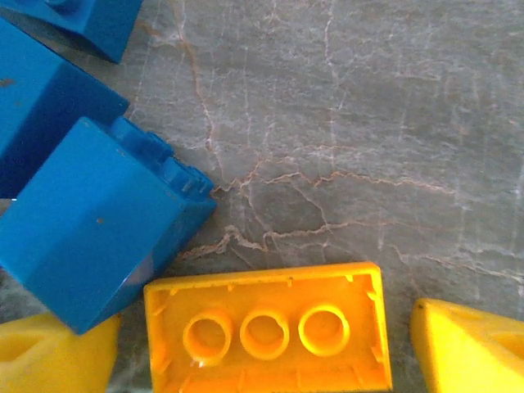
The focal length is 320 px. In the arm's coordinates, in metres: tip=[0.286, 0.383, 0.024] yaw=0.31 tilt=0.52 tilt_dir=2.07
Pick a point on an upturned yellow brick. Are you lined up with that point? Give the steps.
Upturned yellow brick: pixel (265, 336)
Spot straight below the gripper: (266, 314)
Gap right in the image: about 0.000 m
Gap up in the image: about -0.005 m
Image right, in the arm's axes = (cos(yaw), sin(yaw)) = (cos(0.31), sin(0.31)) = (0.952, 0.305)
Image up, in the arm's axes = (-sin(yaw), cos(yaw)) = (-0.305, 0.952)
Move = gap right * image right + gap up * image up = 0.000 * (0.952, 0.305) + (-0.005) * (-0.305, 0.952) = (0.002, -0.005) m
Target = tip + move = (0.286, 0.383) + (0.002, -0.005) = (0.288, 0.378) m
Length of the move = sqrt(0.002^2 + (-0.005)^2) = 0.005 m
Lined up (within 0.02 m)? 0.005 < 0.02, so yes
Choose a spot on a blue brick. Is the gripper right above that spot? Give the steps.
Blue brick: pixel (98, 238)
Spot straight below the gripper: (266, 314)
Gap right in the image: about -0.034 m
Gap up in the image: about 0.024 m
Image right, in the arm's axes = (cos(yaw), sin(yaw)) = (cos(0.31), sin(0.31)) = (0.952, 0.305)
Image up, in the arm's axes = (-sin(yaw), cos(yaw)) = (-0.305, 0.952)
Move = gap right * image right + gap up * image up = -0.034 * (0.952, 0.305) + 0.024 * (-0.305, 0.952) = (-0.040, 0.012) m
Target = tip + move = (0.286, 0.383) + (-0.040, 0.012) = (0.246, 0.395) m
Length of the move = sqrt((-0.040)^2 + 0.012^2) = 0.042 m
Lined up (within 0.02 m)? 0.042 >= 0.02, so no
